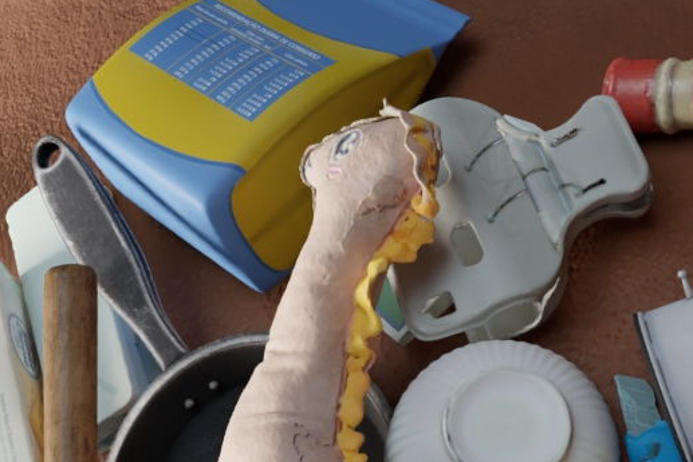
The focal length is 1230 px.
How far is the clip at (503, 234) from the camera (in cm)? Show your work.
Edge pixels: (609, 97), (389, 335)
True span across the view: about 17.1 cm
Span in the image = sqrt((609 - 389)^2 + (335 - 97)^2) = 324 px
Distance from the camera = focal length * true span / span in the image = 1230 * 17.1 / 324 = 64.9 cm
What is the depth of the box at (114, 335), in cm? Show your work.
Edge pixels: (5, 214), (130, 410)
True span across the view: about 15.0 cm
Span in the image = sqrt((130 - 5)^2 + (410 - 214)^2) = 232 px
Distance from the camera = focal length * true span / span in the image = 1230 * 15.0 / 232 = 79.5 cm
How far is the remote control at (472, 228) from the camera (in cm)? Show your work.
Edge pixels: (471, 100), (471, 340)
True span across the view: about 13.6 cm
Span in the image = 340 - 100 = 240 px
Distance from the camera = focal length * true span / span in the image = 1230 * 13.6 / 240 = 69.7 cm
